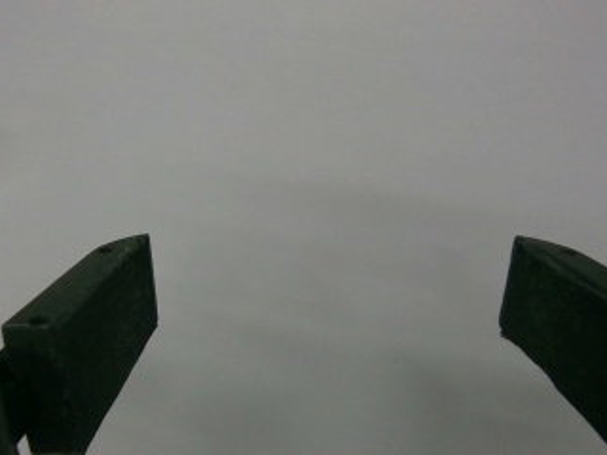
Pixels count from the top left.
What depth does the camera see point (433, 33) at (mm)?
It's 244 millimetres away.
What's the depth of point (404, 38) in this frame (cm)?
About 24.0 centimetres from the camera.
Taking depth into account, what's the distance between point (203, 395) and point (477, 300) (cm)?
I'd say 8.9 centimetres.
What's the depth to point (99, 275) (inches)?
It's roughly 2.8 inches from the lens.
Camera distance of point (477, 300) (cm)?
Around 13.4 centimetres.
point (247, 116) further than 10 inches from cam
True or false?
False
